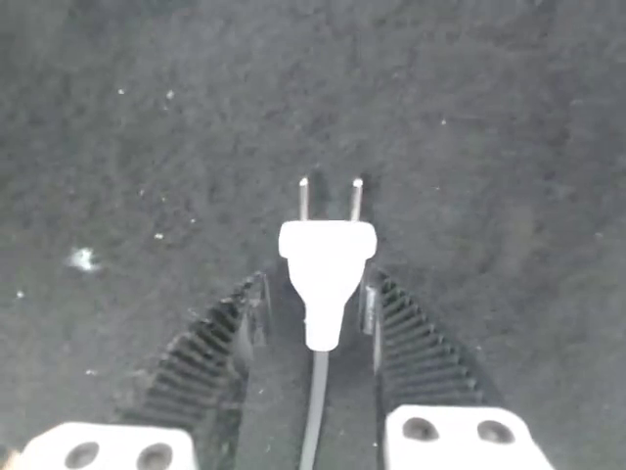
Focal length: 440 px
* **foreground pick, the point at (x=452, y=295) vs the point at (x=195, y=106):** point at (x=195, y=106)
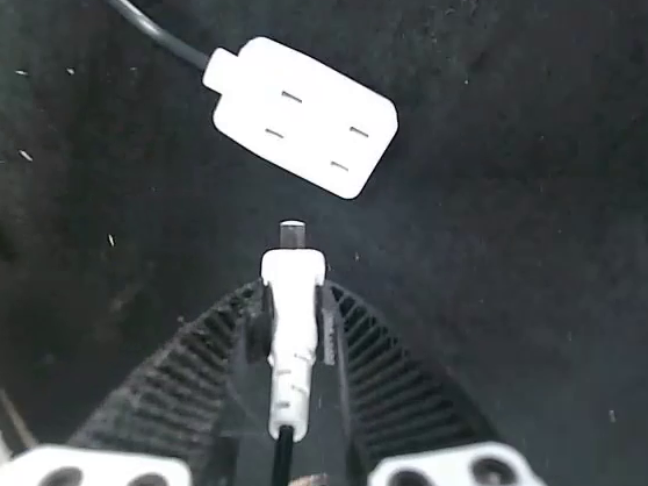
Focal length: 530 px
* **foreground pick, the white two-prong plug at (x=289, y=337) vs the white outlet socket at (x=303, y=134):** white two-prong plug
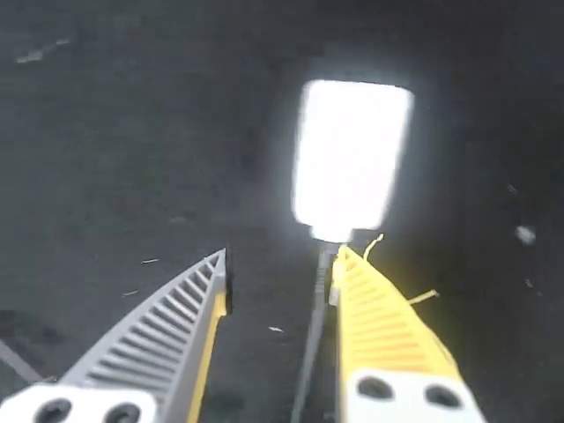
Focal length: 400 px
* **foreground pick, the white block at (x=352, y=154) vs the point at (x=19, y=154):** white block at (x=352, y=154)
